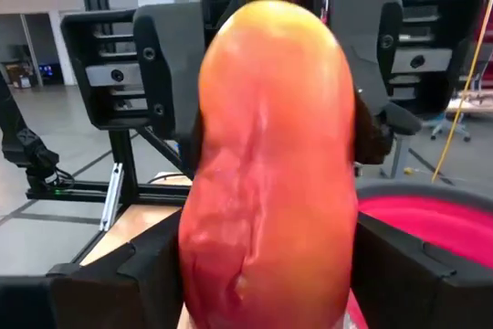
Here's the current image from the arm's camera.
The gap from the gripper tips to the longer red-orange fruit @ <270, 214> is around 38 millimeters.
